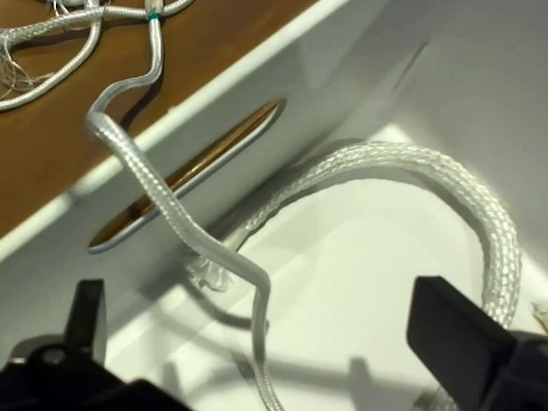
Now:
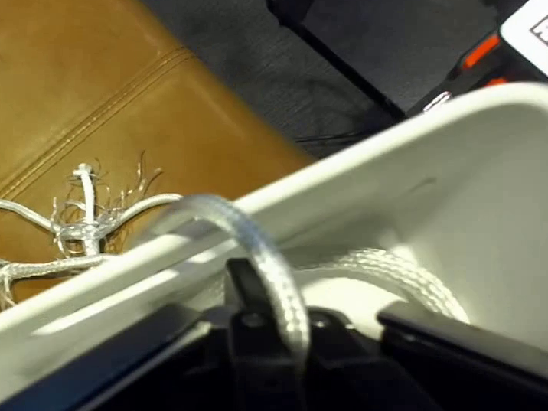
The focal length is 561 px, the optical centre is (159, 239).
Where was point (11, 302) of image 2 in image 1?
[15, 65]
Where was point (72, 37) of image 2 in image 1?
out of view
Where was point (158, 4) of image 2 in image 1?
out of view
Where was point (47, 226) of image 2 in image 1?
out of view
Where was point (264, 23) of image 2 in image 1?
out of view
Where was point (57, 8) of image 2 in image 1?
out of view
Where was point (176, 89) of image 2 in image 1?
out of view
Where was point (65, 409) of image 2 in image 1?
on the gripper
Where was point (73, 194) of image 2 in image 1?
out of view
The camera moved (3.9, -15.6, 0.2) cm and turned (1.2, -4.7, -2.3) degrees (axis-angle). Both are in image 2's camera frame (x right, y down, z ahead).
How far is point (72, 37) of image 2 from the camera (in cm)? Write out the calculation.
Match in image 1: out of view, so can't triangulate
Depth ≈ 45.0 cm
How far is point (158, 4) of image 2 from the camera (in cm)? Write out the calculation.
Match in image 1: out of view, so can't triangulate
Depth ≈ 133.0 cm
